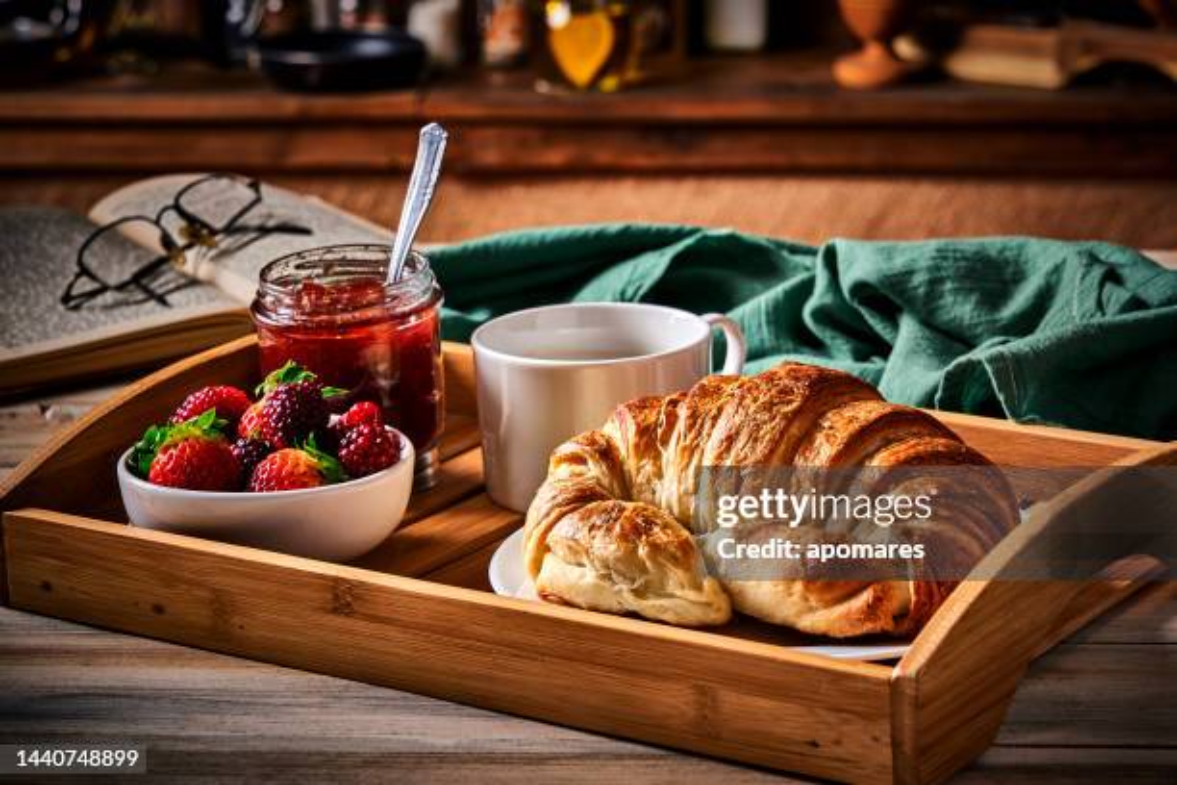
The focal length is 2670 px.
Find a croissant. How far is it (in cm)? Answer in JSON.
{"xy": [751, 422], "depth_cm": 88.1}
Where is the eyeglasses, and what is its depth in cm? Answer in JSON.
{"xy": [172, 235], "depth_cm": 136.4}
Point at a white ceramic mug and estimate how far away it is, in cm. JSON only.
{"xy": [579, 378], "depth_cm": 97.3}
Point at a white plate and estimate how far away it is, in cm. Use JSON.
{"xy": [524, 587], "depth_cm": 88.5}
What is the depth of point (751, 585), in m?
0.847
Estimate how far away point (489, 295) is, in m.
1.253
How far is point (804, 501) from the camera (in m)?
0.861
